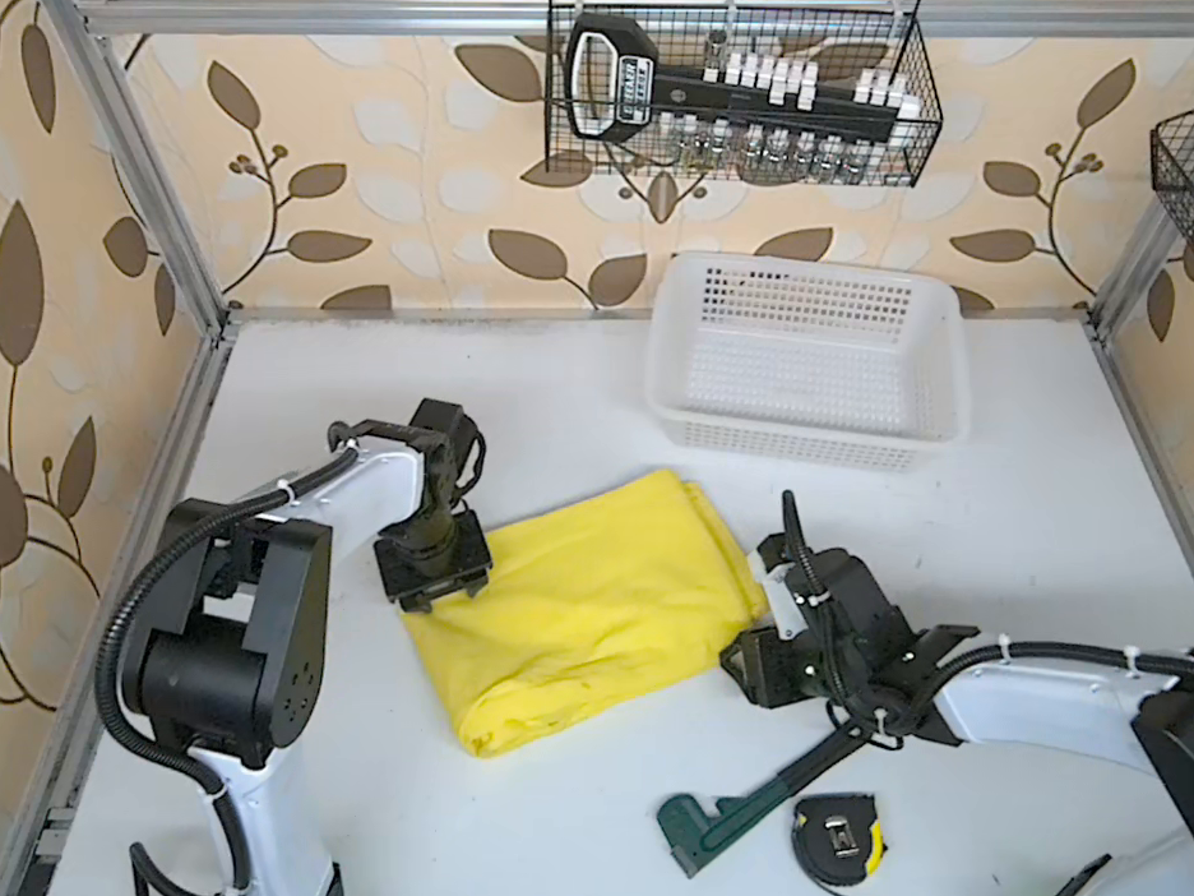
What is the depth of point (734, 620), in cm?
92.3
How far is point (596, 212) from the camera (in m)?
1.142
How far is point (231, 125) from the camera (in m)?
1.054
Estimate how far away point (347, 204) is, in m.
1.130
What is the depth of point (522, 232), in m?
1.179
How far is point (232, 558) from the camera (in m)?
0.558
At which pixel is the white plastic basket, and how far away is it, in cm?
(780, 356), 118.3 cm
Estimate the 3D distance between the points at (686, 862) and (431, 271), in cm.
76.0
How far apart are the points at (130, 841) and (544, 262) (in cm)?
76.6
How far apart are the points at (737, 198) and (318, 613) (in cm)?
76.7
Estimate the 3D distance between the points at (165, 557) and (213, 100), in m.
0.725
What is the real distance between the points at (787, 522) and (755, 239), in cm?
52.9
